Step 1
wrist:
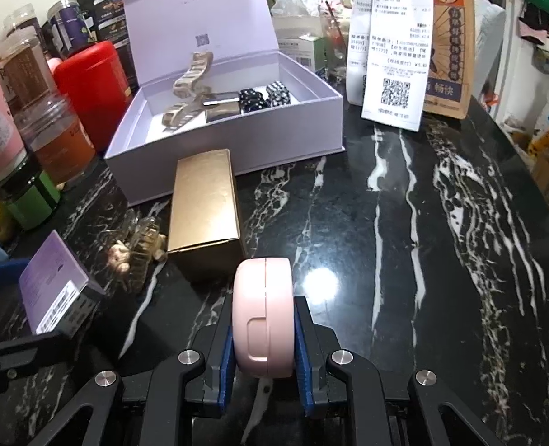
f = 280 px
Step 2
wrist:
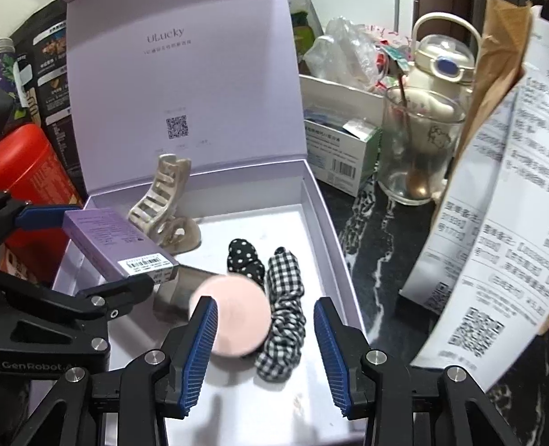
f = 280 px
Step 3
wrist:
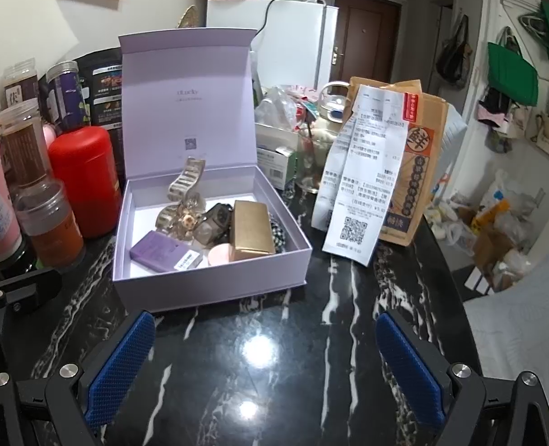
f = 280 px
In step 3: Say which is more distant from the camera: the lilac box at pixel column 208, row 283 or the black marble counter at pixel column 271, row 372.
lilac box
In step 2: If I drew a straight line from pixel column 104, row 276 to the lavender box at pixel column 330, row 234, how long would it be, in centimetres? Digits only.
15.4
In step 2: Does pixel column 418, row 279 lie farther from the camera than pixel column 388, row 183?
nope
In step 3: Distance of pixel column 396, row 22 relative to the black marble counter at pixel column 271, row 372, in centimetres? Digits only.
417.0
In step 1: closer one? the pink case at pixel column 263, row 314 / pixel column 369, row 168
pink case at pixel column 263, row 314
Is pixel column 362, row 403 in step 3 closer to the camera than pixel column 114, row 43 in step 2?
nope
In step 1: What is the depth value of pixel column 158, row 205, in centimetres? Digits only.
24.5
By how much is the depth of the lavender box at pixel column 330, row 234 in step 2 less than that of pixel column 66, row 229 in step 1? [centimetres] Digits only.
5.0
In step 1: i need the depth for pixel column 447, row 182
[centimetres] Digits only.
22.3
